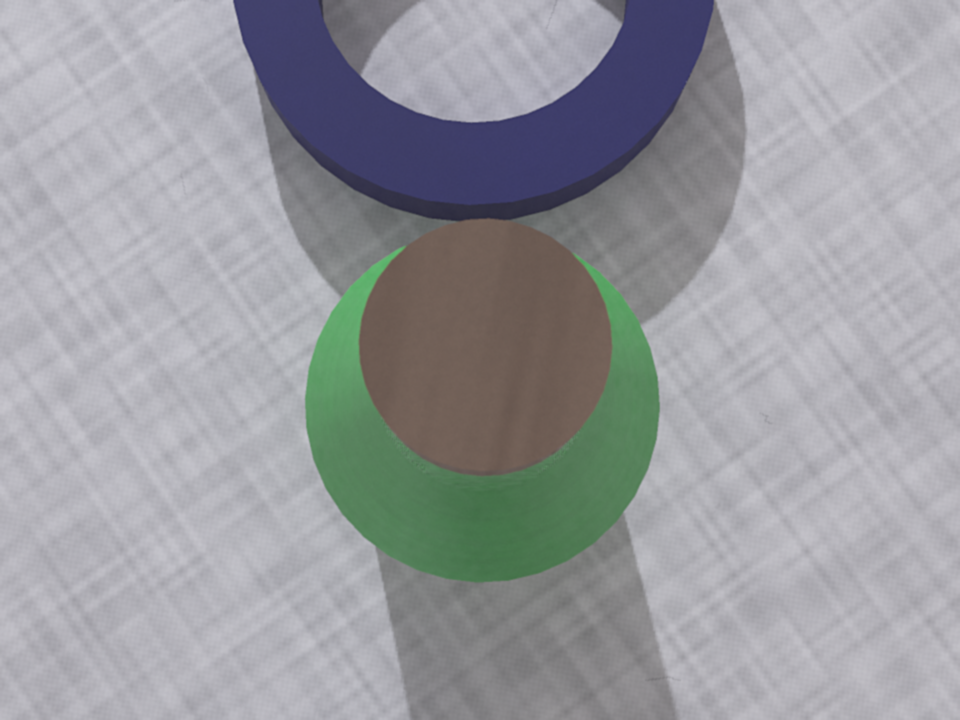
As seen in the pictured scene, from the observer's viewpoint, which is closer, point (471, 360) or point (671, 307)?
point (471, 360)

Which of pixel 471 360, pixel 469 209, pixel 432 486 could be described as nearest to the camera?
pixel 471 360

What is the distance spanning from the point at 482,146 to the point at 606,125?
0.030 m

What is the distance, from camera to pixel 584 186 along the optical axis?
439 millimetres

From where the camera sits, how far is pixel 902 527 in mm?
444

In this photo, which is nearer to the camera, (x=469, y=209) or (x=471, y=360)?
(x=471, y=360)

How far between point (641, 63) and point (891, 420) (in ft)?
0.349

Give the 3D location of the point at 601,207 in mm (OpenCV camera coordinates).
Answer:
(30, -38, 452)

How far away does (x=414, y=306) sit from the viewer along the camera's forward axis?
21.6cm

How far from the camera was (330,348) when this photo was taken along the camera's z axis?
0.299 meters

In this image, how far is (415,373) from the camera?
0.215 metres

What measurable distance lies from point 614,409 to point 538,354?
6.8 cm

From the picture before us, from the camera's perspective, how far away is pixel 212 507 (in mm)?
444

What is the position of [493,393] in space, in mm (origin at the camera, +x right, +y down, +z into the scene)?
(2, 4, 215)

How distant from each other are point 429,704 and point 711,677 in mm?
68

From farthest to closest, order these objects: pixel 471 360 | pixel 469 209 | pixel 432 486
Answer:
pixel 469 209 → pixel 432 486 → pixel 471 360

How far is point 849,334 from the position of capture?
1.472ft

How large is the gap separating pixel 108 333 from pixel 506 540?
0.190 metres

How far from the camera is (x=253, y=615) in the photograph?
0.441 m

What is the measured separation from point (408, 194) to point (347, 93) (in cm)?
2.8

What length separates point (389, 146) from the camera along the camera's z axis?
1.406 feet

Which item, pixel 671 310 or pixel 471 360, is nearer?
pixel 471 360

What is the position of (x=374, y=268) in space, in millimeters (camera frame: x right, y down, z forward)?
(-18, -15, 308)
